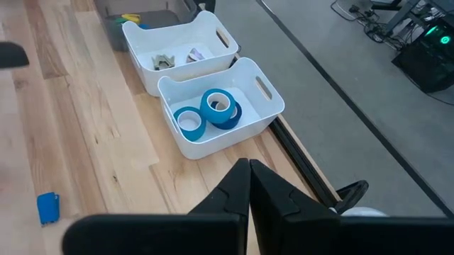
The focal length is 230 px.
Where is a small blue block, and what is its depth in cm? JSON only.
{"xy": [47, 200], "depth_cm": 30.7}
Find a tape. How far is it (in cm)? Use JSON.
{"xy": [191, 122], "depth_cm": 42.3}
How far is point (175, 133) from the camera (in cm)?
38.3
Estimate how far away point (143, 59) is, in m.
0.487
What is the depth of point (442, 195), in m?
1.555
